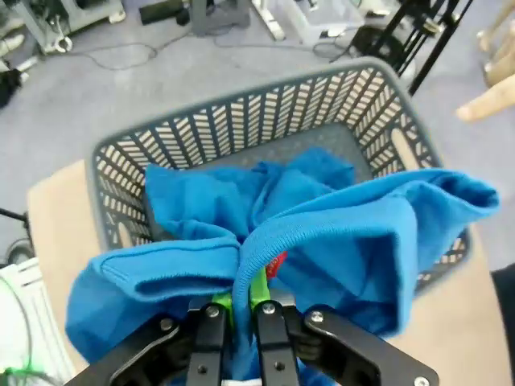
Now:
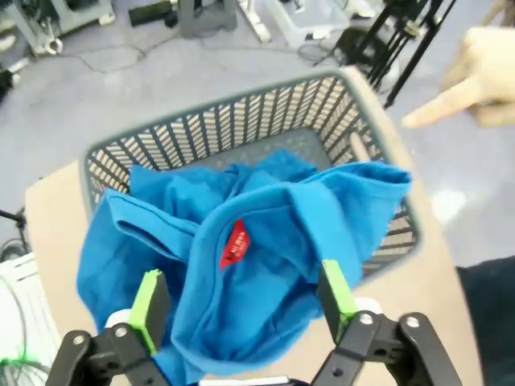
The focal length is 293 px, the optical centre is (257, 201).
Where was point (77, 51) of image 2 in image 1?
[87, 49]
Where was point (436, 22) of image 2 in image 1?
[454, 20]
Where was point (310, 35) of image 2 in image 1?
[325, 33]
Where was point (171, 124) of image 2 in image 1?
[194, 116]
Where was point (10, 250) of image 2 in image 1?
[19, 250]
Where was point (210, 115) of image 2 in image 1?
[238, 106]
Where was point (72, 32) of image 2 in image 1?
[82, 30]
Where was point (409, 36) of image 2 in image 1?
[428, 33]
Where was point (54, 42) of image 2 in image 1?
[63, 40]
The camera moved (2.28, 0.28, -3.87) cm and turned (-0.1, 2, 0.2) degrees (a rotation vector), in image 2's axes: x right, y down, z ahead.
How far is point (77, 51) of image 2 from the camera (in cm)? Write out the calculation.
Same point in image 1: (87, 49)
Lens distortion: too large to triangulate
Depth by eye ≈ 143.1 cm
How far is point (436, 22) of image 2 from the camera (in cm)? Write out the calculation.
Same point in image 1: (454, 20)
Lens distortion: too large to triangulate
Depth by eye ≈ 80.9 cm
